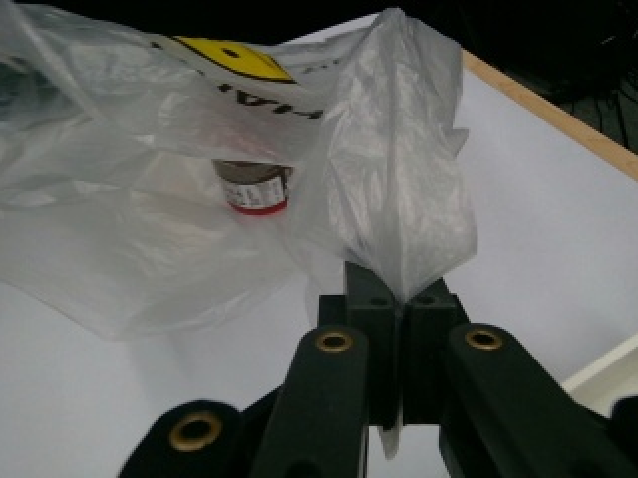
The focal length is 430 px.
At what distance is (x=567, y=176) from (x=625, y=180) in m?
0.05

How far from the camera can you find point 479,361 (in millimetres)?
64

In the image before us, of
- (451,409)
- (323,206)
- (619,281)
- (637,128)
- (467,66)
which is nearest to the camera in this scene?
(451,409)

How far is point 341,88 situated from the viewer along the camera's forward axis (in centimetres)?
11.2

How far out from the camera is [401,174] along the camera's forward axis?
9.6cm

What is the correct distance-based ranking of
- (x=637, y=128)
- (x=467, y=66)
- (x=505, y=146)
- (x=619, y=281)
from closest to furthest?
(x=619, y=281), (x=505, y=146), (x=467, y=66), (x=637, y=128)

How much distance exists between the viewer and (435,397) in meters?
0.08

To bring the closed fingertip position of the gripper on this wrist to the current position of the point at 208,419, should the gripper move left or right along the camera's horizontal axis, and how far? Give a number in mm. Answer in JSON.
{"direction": "left", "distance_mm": 31}

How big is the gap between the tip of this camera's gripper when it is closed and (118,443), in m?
0.22

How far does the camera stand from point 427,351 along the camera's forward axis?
7.9cm

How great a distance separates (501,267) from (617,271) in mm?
82

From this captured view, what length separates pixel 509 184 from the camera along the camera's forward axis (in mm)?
356

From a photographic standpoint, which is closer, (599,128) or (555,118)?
(555,118)

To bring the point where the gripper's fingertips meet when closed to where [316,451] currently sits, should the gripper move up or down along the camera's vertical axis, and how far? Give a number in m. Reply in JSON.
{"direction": "down", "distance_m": 0.018}

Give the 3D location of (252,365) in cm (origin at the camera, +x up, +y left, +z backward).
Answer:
(-8.0, 4.2, -27.8)

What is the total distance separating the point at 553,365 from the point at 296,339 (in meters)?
0.16

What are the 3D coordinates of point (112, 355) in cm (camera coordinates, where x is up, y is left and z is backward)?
(-7.6, 13.4, -29.0)

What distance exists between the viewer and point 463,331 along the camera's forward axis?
72 mm

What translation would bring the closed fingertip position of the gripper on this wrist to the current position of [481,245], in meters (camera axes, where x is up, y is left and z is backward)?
(0.001, -0.107, -0.209)

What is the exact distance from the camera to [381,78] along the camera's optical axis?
108 millimetres

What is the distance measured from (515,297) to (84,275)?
302mm

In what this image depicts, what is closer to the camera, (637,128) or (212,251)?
(212,251)

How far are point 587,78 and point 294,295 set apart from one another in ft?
5.16

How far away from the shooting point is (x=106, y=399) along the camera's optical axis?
0.27 m

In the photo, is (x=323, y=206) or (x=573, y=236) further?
(x=573, y=236)

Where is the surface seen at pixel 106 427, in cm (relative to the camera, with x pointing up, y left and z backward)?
(-11.1, 12.4, -26.2)

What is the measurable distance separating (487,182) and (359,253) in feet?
0.98
